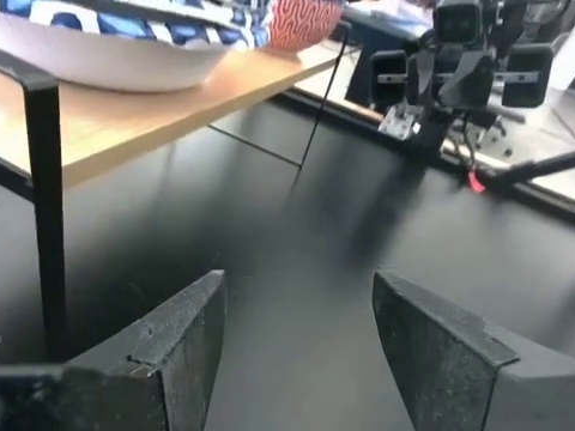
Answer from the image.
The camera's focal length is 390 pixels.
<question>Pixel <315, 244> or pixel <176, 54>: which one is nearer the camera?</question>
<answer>Should be pixel <176, 54>.</answer>
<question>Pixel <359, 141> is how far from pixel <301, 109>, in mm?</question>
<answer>My estimate is 130 mm.</answer>
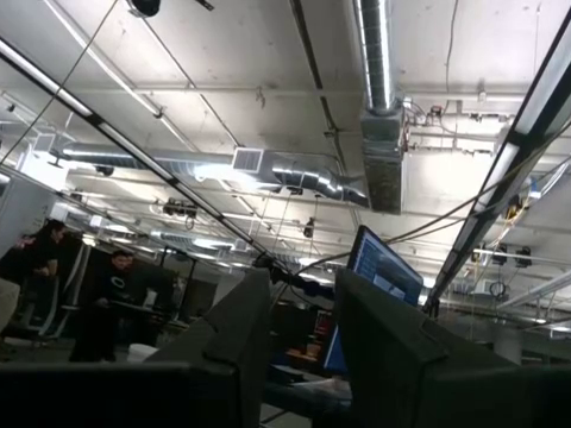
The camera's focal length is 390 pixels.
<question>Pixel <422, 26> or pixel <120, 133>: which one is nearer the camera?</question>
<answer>Should be pixel <422, 26>.</answer>
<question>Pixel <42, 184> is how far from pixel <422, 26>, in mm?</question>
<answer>My estimate is 5131 mm.</answer>
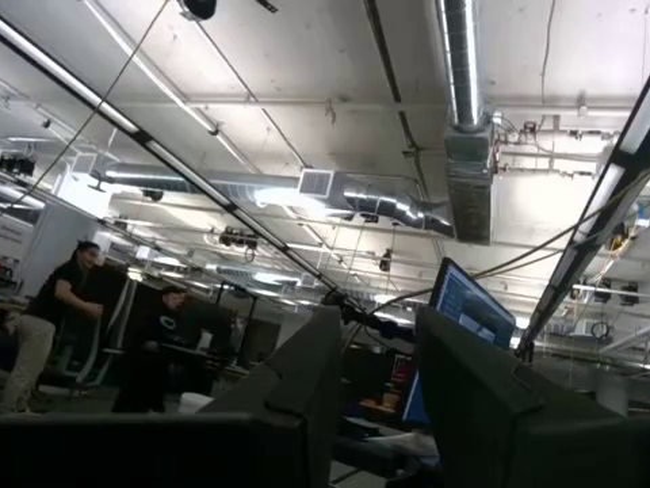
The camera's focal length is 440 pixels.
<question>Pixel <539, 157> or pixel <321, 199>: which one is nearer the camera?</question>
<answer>Should be pixel <539, 157>.</answer>
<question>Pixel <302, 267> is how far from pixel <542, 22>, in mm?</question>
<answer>My estimate is 3761 mm.</answer>
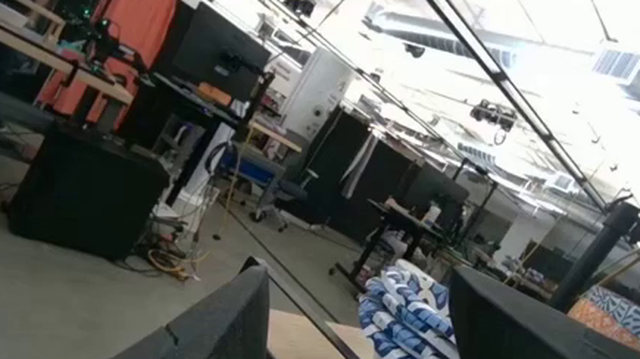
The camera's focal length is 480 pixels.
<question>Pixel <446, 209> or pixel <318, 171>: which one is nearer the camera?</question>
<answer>Should be pixel <446, 209>.</answer>
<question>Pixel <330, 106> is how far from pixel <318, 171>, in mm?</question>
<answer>My estimate is 796 mm.</answer>
